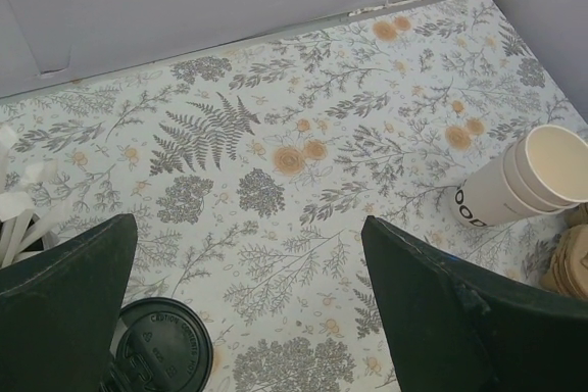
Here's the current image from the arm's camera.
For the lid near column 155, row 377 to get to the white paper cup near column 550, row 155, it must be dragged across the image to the right.
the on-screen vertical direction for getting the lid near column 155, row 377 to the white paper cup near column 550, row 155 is up
